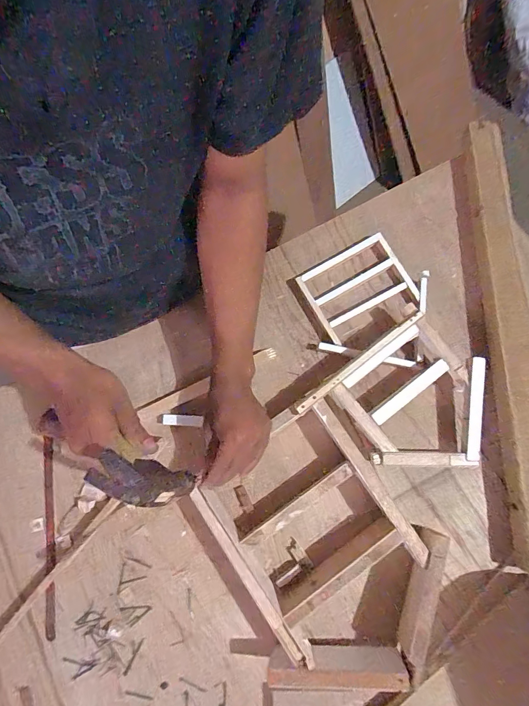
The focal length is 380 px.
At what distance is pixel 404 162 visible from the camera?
126.4 cm

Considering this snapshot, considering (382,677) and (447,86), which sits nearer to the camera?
(382,677)

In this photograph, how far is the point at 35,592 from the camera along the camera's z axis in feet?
1.783

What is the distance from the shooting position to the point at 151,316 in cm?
54.9

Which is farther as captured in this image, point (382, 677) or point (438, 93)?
point (438, 93)

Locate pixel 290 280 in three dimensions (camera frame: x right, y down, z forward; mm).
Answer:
(42, -118, 605)

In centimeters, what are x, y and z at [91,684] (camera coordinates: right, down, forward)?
(-23.4, 45.0, 51.4)

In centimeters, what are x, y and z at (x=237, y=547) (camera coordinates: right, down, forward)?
(-3.5, 25.3, 49.0)

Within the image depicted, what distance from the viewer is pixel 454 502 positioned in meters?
0.535

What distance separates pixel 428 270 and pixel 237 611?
579mm

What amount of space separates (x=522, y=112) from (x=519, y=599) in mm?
1529

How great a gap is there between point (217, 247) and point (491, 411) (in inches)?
17.38

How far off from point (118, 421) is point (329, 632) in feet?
1.329

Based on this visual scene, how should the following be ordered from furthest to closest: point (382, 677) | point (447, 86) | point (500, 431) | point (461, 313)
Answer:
point (447, 86), point (461, 313), point (500, 431), point (382, 677)

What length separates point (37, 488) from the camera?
57.7 centimetres

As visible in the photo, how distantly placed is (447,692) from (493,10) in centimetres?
171.7

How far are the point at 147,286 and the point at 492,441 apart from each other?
51.8 cm

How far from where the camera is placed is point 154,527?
0.549 meters

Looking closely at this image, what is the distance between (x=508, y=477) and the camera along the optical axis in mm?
510

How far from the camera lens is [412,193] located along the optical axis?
62.7cm

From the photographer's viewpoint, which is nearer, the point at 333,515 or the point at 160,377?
the point at 333,515

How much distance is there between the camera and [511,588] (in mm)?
495

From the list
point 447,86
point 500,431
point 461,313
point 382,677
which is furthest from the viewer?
point 447,86
